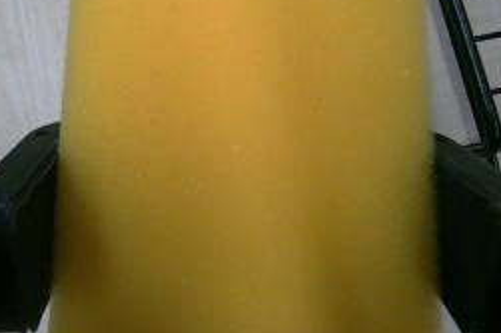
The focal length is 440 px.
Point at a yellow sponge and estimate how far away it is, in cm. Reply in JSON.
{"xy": [246, 218], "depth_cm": 6.6}
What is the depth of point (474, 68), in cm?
13.4
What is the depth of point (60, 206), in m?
0.071
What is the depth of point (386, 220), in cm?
6.7
